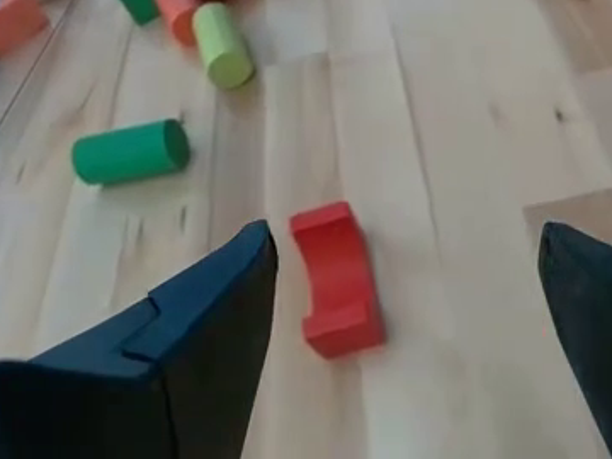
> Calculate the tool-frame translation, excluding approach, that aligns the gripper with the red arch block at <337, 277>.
Left: 0.8 in / down: 3.3 in.
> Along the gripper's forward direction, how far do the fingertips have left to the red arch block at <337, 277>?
4.9 in.
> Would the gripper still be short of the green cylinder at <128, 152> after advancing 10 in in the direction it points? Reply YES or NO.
NO.
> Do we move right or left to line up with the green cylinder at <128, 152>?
Left.
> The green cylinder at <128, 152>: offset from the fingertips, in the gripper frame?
Left: 5.7 in / down: 2.0 in / forward: 8.0 in.
